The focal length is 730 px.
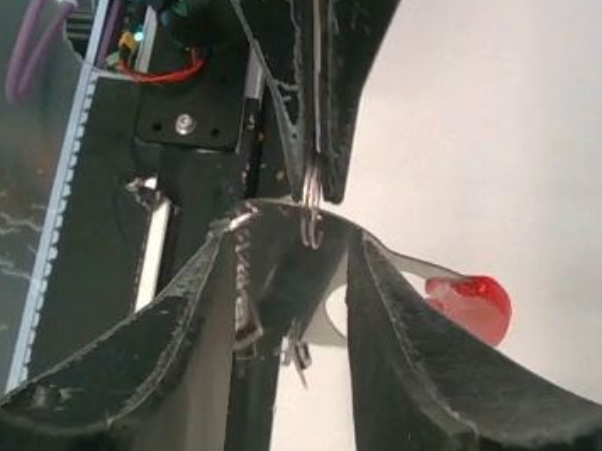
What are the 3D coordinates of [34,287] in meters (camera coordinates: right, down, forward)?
(-0.170, 0.039, 0.469)

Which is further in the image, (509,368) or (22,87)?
(22,87)

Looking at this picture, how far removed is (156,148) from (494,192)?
23.1cm

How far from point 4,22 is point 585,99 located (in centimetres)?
42.6

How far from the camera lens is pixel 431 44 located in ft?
1.73

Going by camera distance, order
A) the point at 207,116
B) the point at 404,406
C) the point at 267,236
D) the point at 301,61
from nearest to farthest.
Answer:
the point at 404,406 → the point at 301,61 → the point at 267,236 → the point at 207,116

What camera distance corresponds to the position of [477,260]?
0.48m

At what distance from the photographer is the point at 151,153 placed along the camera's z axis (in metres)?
0.50

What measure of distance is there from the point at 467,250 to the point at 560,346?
82mm

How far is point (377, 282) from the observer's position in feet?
0.38

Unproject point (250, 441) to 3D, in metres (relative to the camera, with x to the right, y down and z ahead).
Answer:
(-0.031, 0.129, 0.451)

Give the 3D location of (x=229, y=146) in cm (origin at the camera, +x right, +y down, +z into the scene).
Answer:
(-4.8, -5.4, 49.3)

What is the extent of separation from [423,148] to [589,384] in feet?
0.60

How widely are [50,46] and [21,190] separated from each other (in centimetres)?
11.2

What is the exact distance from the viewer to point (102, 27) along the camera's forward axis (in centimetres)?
52.7

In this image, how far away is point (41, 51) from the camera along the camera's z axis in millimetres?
517

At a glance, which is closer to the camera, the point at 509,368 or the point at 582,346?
the point at 509,368

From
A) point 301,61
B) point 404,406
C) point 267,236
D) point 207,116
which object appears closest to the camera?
point 404,406

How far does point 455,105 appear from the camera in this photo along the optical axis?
20.18 inches

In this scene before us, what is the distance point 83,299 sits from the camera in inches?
18.39

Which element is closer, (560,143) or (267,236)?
(267,236)

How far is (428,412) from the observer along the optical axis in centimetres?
6.9

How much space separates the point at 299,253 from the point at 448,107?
36.8cm
